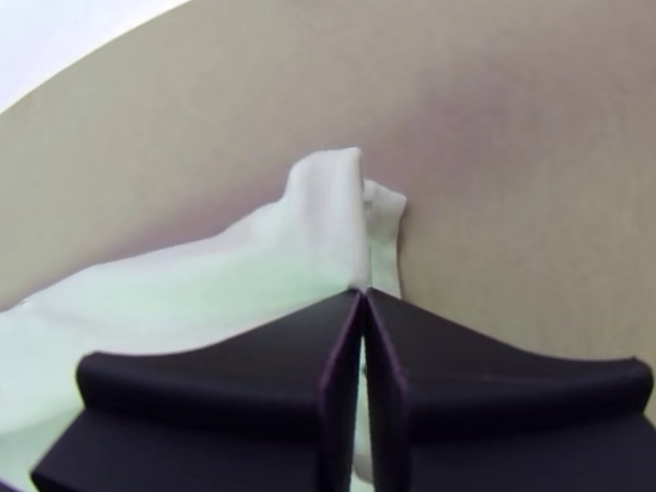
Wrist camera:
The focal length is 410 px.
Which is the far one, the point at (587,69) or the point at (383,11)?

point at (383,11)

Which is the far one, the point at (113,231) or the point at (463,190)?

point at (113,231)

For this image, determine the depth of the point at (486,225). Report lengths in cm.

18.5

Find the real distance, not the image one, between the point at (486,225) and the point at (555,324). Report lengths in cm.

5.9

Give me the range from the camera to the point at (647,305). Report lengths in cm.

15.6

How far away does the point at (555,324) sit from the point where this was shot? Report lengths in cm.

16.8

